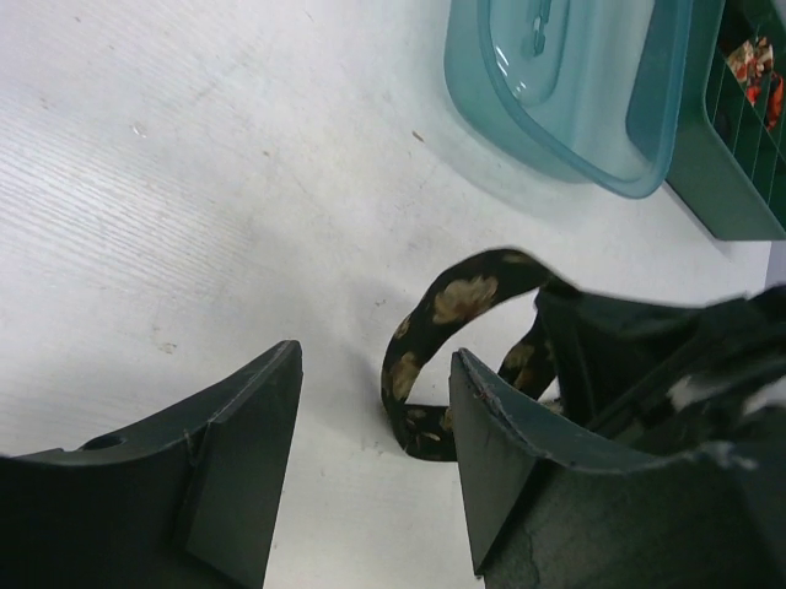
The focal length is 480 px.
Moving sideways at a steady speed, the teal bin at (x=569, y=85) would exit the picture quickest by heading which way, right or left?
right

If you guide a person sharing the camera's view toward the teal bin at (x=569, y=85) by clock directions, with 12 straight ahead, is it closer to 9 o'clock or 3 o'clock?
3 o'clock

